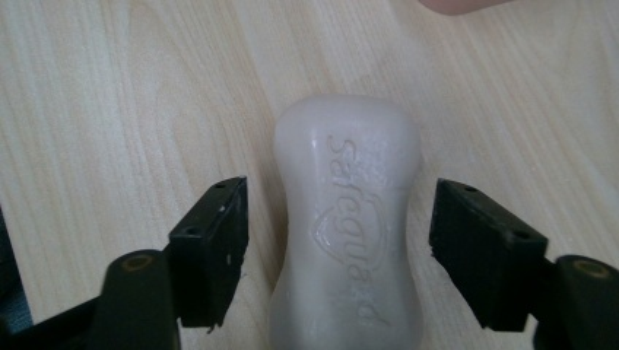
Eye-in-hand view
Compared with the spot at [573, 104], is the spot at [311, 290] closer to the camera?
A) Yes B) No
A)
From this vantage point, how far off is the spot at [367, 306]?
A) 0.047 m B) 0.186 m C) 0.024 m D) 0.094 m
D)
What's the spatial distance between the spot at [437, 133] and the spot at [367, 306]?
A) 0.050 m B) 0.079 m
B)
